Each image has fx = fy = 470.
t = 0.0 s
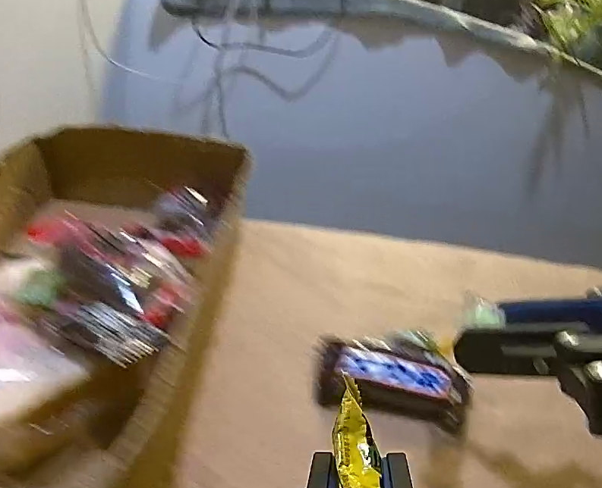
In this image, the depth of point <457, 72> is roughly 66 cm.
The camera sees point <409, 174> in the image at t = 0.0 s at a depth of 76 cm.
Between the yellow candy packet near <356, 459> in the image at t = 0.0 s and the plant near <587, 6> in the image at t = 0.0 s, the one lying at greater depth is the plant.
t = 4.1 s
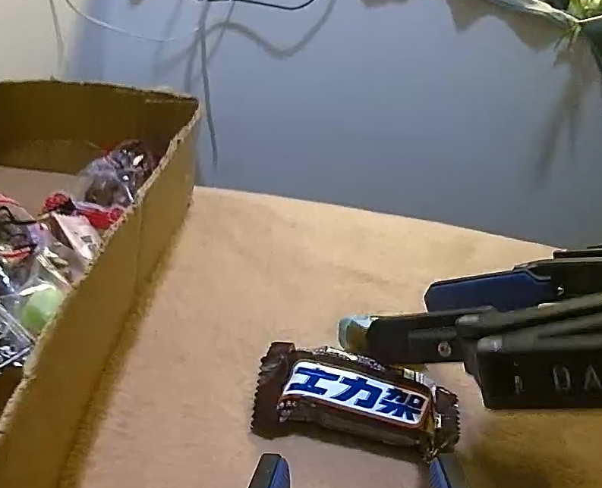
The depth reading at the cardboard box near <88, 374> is 15 cm.
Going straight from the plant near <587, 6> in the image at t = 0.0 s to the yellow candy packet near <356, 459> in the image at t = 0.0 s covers 84 cm.
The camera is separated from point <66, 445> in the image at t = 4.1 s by 13 cm.
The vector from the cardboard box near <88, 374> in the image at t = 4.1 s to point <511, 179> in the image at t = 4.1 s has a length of 72 cm.
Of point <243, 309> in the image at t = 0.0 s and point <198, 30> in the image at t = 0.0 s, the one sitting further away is point <198, 30> in the image at t = 0.0 s.
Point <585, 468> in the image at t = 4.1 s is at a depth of 16 cm.
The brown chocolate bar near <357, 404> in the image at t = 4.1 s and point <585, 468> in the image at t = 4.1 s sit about 11 cm from each other.
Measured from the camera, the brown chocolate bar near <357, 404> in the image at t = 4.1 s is 16 cm away.
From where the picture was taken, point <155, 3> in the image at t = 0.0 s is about 58 cm away.
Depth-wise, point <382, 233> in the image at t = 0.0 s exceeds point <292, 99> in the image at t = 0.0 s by 14 cm.
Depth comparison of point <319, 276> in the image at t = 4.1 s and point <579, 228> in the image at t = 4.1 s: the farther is point <579, 228> in the image at t = 4.1 s.
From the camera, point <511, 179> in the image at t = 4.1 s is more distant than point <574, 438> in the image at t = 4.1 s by 54 cm.
